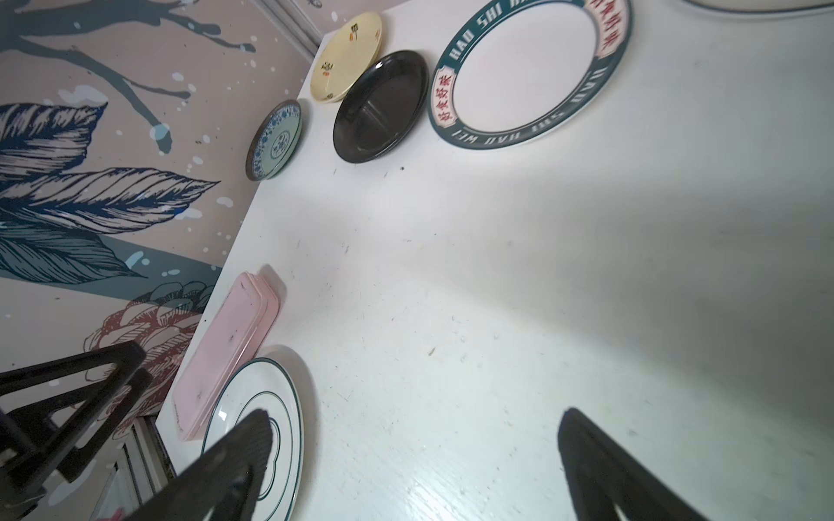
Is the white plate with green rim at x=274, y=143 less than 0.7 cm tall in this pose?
No
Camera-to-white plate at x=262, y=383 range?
34.5 cm
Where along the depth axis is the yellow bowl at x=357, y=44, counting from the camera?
46.9 cm
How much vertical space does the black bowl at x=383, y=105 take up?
1.8 cm
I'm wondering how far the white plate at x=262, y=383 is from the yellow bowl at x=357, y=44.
48.4 cm
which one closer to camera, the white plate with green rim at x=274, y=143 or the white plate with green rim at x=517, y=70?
The white plate with green rim at x=517, y=70
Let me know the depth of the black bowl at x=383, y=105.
37.2 cm
